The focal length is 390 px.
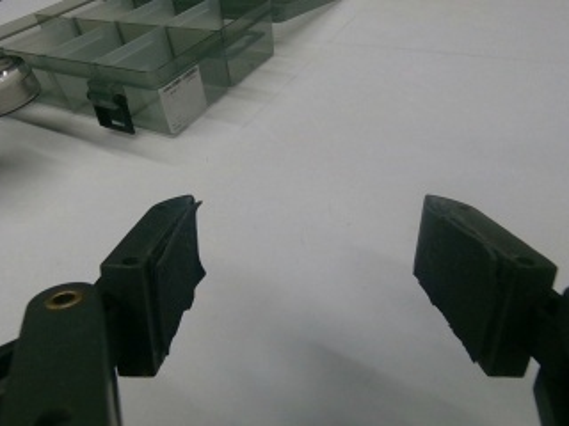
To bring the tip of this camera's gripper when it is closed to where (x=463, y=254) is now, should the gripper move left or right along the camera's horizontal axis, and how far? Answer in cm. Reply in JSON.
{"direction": "right", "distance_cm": 3.2}

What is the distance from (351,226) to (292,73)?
0.154 m

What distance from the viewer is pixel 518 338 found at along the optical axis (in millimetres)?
73

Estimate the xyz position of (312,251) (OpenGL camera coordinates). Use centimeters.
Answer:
(1.1, -1.6, -16.1)

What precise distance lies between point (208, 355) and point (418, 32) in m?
0.291

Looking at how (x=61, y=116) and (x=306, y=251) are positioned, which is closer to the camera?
(x=306, y=251)

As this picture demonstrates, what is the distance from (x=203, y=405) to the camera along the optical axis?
121 mm

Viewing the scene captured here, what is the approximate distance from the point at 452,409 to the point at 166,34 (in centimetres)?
26.3

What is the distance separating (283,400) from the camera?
120 millimetres

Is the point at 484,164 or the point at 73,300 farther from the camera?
the point at 484,164

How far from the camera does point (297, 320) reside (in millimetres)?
139

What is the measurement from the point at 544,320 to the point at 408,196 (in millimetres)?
114

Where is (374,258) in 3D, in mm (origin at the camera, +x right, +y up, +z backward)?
(36, -18, -156)

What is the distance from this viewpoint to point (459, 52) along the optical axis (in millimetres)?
277

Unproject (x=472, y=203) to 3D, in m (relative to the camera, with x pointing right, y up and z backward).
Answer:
(0.083, 0.004, -0.173)

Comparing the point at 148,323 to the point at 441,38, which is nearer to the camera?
the point at 148,323

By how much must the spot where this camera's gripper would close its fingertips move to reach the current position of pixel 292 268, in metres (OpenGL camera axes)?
(-0.003, -0.016, -0.043)

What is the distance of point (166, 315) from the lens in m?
0.076

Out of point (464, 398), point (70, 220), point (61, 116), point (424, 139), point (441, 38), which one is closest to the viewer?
point (464, 398)

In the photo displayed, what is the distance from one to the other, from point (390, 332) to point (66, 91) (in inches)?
9.67

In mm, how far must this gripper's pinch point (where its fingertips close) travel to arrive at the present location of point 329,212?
66

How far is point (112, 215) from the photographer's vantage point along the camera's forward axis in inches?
7.40

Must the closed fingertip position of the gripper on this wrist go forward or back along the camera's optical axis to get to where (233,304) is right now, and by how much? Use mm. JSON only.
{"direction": "forward", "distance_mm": 34}

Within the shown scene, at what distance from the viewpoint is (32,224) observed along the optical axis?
0.189m

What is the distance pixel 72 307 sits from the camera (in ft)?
0.207

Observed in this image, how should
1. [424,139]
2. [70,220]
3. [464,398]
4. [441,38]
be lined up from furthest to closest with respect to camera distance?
[441,38]
[424,139]
[70,220]
[464,398]

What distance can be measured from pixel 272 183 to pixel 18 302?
0.122 m
